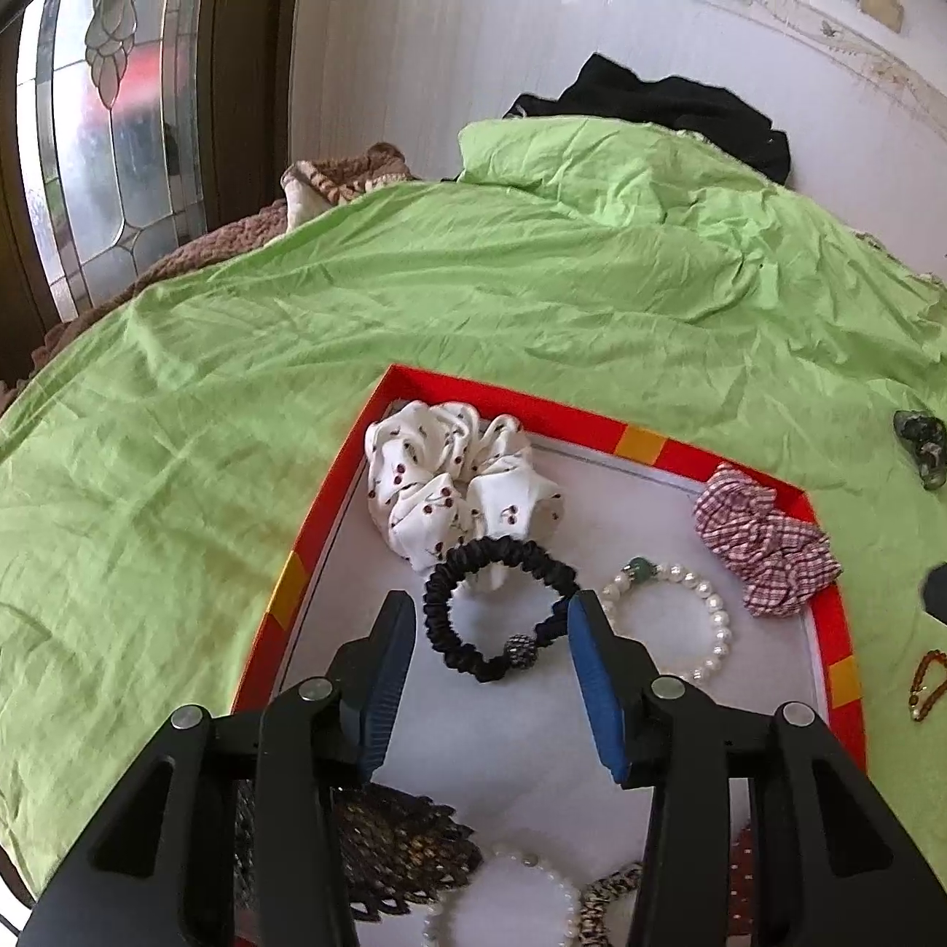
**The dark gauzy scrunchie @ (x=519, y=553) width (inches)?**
2.1

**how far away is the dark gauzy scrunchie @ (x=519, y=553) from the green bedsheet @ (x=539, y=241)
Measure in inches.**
12.8

